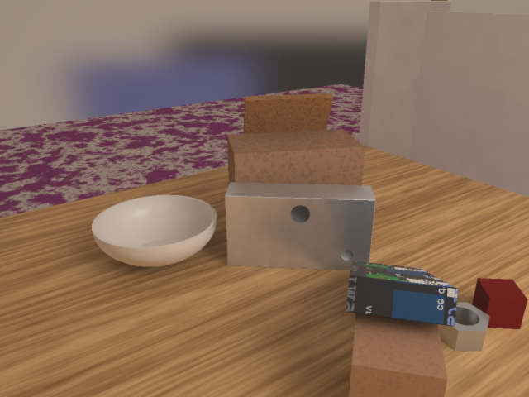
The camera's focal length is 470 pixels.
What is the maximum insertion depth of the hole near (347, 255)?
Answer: about 0.4 centimeters
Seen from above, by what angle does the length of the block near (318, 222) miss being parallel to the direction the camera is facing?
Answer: about 86 deg
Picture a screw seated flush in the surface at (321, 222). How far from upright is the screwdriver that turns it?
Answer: about 90 deg
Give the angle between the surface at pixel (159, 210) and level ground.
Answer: about 60 deg
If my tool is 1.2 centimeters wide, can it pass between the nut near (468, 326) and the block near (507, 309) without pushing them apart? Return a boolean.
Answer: false
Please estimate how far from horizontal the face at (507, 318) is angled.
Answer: about 90 deg
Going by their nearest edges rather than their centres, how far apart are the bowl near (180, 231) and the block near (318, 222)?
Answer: about 1.2 centimeters
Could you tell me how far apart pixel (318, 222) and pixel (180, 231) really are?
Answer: about 14.6 centimeters
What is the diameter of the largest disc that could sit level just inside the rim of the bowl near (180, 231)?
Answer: about 10.6 centimeters
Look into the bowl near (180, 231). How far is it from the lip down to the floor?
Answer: about 3.5 centimeters
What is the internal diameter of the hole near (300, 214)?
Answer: about 1.7 centimeters
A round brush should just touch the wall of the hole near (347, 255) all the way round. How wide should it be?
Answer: about 1.0 centimeters
